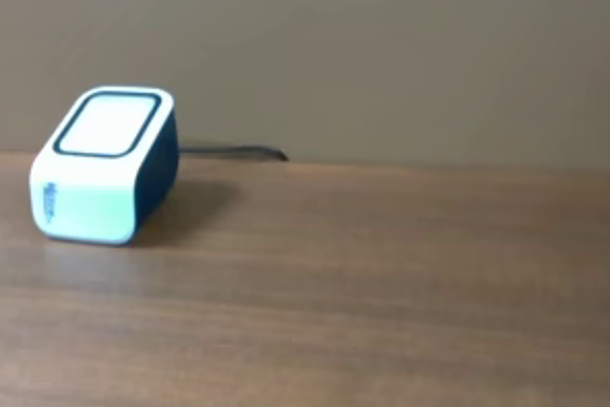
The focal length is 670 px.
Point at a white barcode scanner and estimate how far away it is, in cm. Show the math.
Location: (106, 162)
Endpoints: (34, 165), (176, 165)
Span in pixels = 176 - 34 = 142 px
Real span ≈ 11.1 cm
Distance = focal length · real span / span in pixels = 670 · 11.1 / 142 = 52.4 cm
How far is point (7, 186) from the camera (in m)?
0.620
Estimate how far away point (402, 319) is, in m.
0.416
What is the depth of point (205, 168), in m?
0.633
